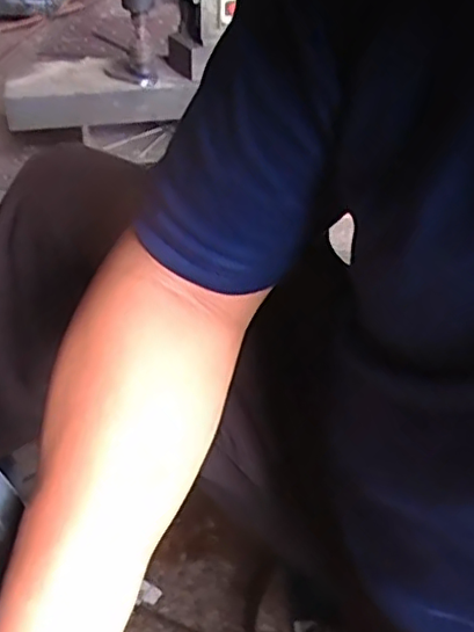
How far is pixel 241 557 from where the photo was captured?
33.84 inches

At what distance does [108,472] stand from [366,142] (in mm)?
200

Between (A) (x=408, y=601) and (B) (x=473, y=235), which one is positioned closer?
(B) (x=473, y=235)

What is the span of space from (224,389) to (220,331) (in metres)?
0.03

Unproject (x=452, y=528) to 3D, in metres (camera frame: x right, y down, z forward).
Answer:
(0.090, 0.088, 0.285)

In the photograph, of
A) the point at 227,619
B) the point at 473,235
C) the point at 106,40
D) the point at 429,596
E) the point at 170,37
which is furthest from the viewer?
the point at 106,40

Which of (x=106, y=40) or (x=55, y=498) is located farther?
(x=106, y=40)

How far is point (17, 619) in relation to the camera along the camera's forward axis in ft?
0.99

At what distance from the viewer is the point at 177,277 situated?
1.217 ft

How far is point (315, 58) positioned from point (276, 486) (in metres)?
0.32

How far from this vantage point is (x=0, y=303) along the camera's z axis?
0.60m

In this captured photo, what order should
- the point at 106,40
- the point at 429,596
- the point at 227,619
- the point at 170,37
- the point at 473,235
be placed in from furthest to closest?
the point at 106,40, the point at 170,37, the point at 227,619, the point at 429,596, the point at 473,235

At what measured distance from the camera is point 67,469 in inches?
13.23

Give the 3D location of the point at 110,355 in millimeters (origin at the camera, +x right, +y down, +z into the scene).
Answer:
(-67, 21, 356)

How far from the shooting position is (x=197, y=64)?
52.82 inches

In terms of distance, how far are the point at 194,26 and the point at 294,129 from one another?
1117 millimetres

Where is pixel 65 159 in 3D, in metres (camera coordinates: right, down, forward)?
(-0.141, -0.128, 0.547)

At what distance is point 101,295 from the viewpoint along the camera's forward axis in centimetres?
37.0

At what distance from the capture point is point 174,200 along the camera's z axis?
0.35 m

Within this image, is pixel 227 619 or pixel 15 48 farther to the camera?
pixel 15 48

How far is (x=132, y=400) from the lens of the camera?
1.150 ft

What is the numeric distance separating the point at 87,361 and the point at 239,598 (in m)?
0.54

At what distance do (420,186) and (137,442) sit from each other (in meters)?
0.19
